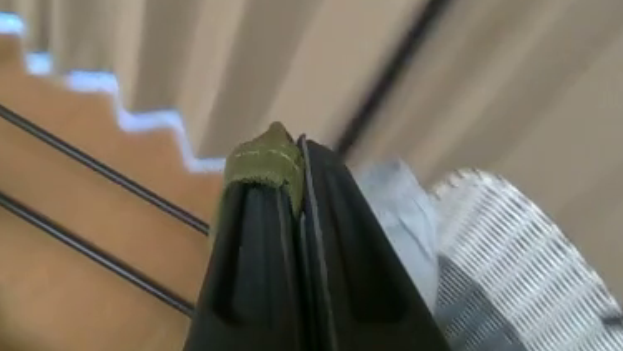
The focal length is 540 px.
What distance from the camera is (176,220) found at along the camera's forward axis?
0.943 meters

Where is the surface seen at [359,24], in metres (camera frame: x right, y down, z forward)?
(0.069, -0.221, 0.811)

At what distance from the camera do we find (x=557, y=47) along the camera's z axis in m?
0.765

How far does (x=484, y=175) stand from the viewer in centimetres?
71.7

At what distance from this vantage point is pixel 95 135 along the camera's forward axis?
981 millimetres

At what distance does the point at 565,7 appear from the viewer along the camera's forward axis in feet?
2.379

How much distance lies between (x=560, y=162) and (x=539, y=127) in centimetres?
7.7

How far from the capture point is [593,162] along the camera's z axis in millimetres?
873

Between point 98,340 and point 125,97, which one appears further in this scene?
point 125,97

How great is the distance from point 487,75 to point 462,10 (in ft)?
0.362

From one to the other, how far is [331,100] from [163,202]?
1.119 feet

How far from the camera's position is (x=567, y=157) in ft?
2.898

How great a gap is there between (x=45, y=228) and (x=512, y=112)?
0.753m

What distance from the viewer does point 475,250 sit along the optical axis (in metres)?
0.760

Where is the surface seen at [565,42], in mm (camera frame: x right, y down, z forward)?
(333, -175, 757)

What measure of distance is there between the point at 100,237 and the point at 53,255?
79mm

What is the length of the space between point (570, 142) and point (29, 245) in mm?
856

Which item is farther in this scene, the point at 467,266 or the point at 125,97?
the point at 125,97

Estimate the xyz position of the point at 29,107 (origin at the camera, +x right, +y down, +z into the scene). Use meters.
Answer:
(-0.530, -0.128, 0.965)

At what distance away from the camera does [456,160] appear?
901 millimetres

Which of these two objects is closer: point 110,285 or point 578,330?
point 578,330
